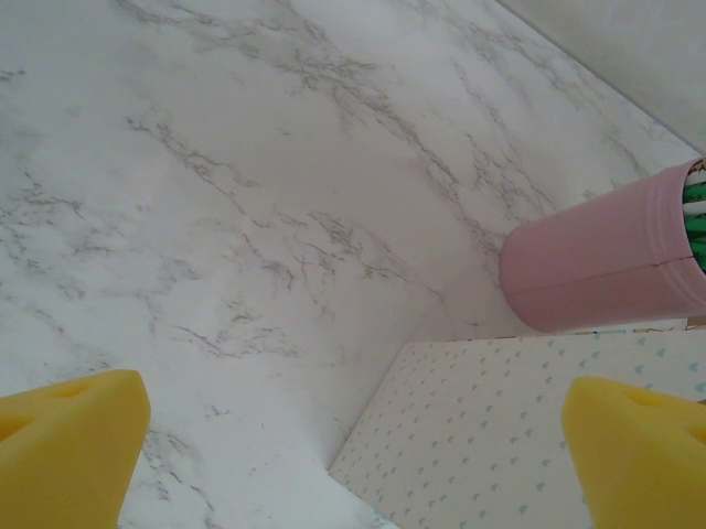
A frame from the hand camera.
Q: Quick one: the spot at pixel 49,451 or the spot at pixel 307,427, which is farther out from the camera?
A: The spot at pixel 307,427.
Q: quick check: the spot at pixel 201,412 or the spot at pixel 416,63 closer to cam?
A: The spot at pixel 201,412.
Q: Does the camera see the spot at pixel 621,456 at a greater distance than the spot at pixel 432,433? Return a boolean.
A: False
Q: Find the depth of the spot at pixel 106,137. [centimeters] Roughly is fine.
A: 28 cm.
